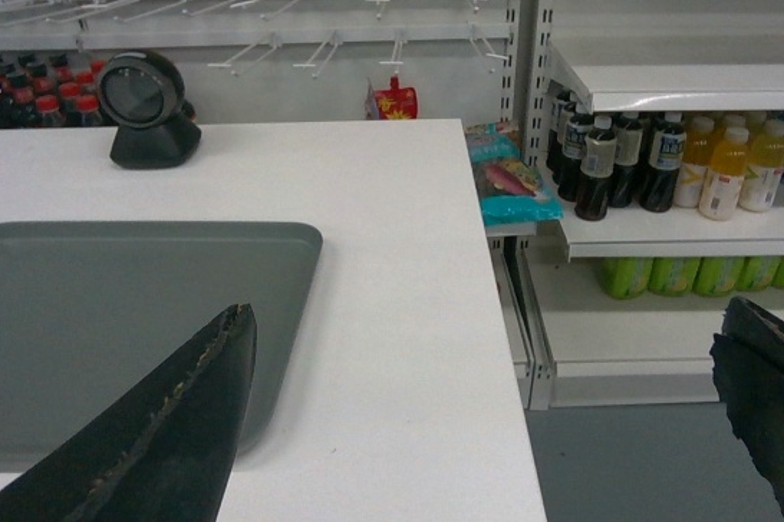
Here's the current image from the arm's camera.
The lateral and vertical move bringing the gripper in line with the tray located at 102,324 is 26.7 centimeters to the left and 24.6 centimeters down.
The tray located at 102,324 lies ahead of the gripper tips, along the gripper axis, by 25.2 centimeters.
